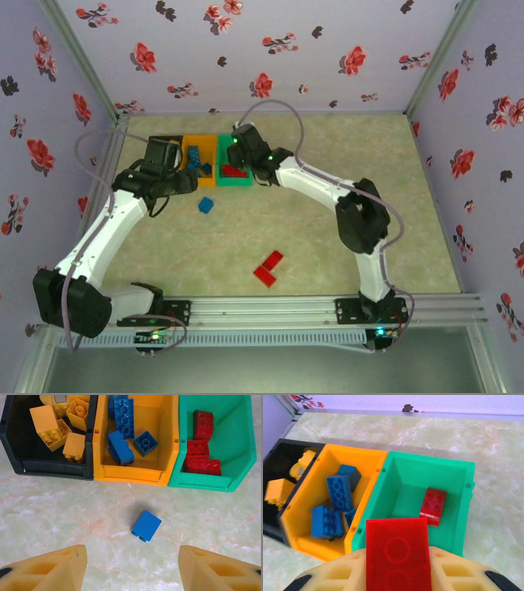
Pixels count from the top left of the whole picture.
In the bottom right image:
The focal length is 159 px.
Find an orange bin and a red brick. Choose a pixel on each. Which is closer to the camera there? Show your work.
Orange bin: pixel (365, 456), depth ≈ 25.5 cm
Red brick: pixel (397, 552), depth ≈ 7.4 cm
Compare the depths: 7.4 < 25.5
Closer to the camera: red brick
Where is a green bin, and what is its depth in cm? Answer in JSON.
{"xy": [455, 476], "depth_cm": 22.1}
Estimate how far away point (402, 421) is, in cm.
37.3
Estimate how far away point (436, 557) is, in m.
0.075
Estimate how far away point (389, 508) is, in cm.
26.0
